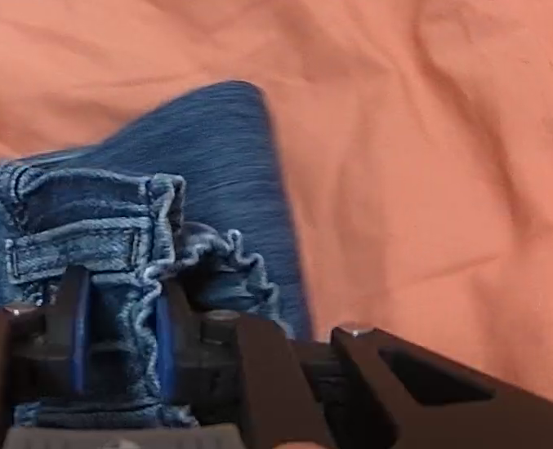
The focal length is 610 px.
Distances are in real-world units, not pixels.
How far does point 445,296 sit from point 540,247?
3.3 centimetres

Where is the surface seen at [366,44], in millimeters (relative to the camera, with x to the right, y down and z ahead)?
(35, -64, 215)

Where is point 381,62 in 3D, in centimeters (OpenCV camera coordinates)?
(3.9, -5.6, 21.1)

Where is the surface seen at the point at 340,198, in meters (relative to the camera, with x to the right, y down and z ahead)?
(0.021, -0.008, 0.200)

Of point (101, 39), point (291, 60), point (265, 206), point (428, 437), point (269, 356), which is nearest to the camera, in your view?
point (428, 437)

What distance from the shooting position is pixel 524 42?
0.634 feet

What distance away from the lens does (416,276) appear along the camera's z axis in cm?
18.6

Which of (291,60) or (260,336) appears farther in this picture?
(291,60)

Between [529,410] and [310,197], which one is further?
[310,197]

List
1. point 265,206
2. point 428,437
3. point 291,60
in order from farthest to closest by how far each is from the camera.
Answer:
point 291,60 → point 265,206 → point 428,437

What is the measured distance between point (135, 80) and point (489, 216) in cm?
15.0

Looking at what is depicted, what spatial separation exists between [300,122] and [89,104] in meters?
0.093

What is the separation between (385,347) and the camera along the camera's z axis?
9.3 centimetres

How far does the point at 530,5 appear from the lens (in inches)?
7.80

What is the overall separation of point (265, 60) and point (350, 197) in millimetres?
66

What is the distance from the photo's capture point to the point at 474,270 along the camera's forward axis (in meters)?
0.180

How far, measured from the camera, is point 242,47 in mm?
231

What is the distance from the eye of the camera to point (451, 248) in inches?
7.26

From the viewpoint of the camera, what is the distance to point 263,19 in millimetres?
232

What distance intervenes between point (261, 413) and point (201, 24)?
0.665ft

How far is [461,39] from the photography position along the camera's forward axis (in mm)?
202

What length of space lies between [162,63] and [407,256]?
128mm
